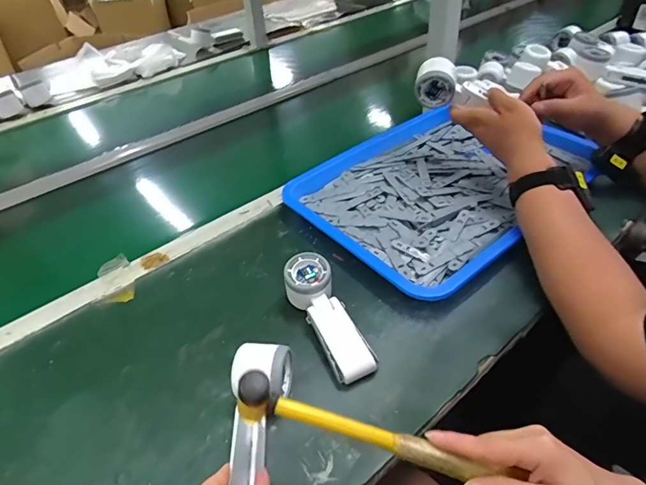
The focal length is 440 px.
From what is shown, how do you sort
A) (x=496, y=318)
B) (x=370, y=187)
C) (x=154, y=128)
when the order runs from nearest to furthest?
1. (x=496, y=318)
2. (x=370, y=187)
3. (x=154, y=128)

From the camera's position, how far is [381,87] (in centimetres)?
266.7

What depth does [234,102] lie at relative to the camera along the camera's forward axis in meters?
1.417

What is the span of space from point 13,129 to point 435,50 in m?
1.029

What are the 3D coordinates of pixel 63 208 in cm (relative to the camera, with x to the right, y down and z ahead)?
(-99.9, -13.1, 169.2)

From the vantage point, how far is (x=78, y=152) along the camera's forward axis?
1483 millimetres

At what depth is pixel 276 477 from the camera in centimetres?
41.3

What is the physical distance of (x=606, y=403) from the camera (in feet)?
1.772

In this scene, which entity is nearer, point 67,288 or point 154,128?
point 154,128

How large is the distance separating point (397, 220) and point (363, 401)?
11.11 inches

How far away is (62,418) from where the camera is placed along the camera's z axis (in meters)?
0.484

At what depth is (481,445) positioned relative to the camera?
32.6cm

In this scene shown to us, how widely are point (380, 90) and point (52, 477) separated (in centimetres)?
261.9

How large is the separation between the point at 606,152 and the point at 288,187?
0.499 meters

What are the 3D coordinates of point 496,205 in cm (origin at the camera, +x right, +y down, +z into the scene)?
(26.6, -5.7, 67.2)

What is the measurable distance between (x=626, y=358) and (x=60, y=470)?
586 millimetres

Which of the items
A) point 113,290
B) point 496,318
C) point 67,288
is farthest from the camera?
point 67,288

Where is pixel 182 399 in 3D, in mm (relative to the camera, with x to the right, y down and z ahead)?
(-157, 175, 491)

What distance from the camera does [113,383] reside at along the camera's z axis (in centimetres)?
51.1

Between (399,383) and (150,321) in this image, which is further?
(150,321)

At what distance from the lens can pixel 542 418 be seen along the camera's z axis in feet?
1.886

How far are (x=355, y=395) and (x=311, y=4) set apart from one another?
67.96 inches

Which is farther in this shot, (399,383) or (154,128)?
(154,128)
